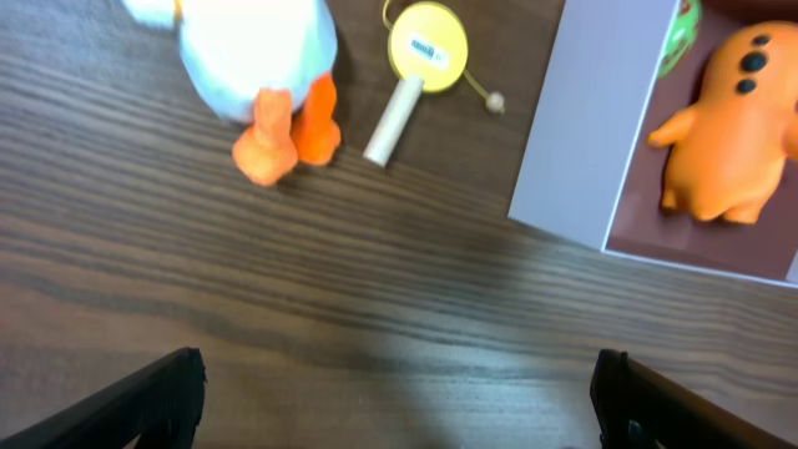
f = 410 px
How much space is there between your fingertips and the white duck toy? Spell it out.
fourteen centimetres
Check whether the green ball sits less than 17 centimetres away from the jaw tips. Answer yes or no.
no
